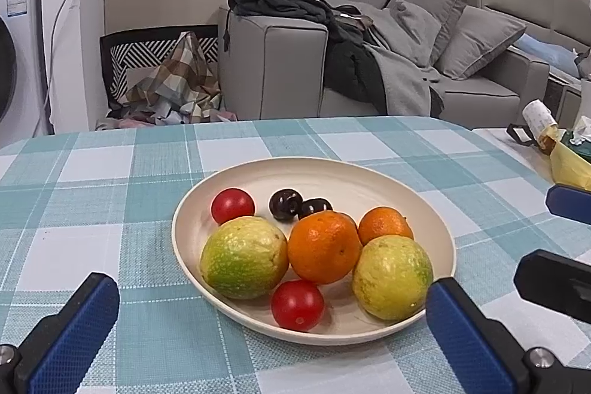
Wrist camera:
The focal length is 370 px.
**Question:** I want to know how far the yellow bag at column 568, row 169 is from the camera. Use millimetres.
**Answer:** 507mm

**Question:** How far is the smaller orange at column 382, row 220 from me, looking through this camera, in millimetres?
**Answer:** 231mm

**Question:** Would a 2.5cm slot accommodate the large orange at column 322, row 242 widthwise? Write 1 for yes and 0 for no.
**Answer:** 0

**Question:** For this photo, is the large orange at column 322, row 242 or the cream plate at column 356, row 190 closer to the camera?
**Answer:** the large orange

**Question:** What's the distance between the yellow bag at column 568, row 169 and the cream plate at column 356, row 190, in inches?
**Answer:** 20.0in

